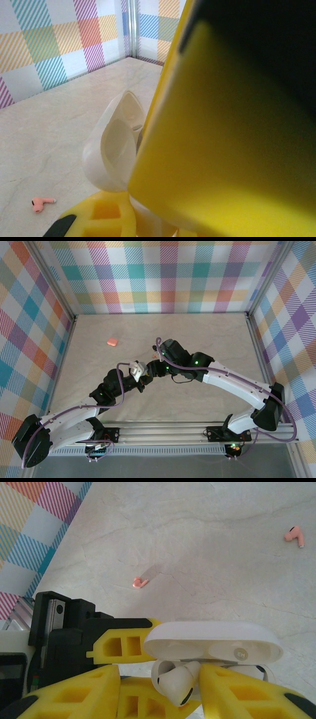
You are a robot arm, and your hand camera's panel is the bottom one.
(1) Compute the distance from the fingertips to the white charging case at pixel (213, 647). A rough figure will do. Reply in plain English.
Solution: Around 3 cm, I'd say.
